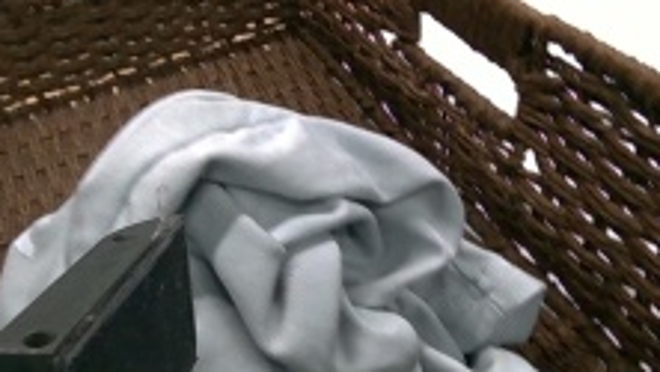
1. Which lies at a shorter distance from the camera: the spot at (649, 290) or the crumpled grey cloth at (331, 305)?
crumpled grey cloth at (331, 305)
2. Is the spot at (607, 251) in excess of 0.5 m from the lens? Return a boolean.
False
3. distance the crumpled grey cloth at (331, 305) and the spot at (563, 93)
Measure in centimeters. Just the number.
12.9
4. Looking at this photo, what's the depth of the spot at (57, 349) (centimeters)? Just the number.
6.5
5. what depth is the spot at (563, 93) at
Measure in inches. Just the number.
9.2
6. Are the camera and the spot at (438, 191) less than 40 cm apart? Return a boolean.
True
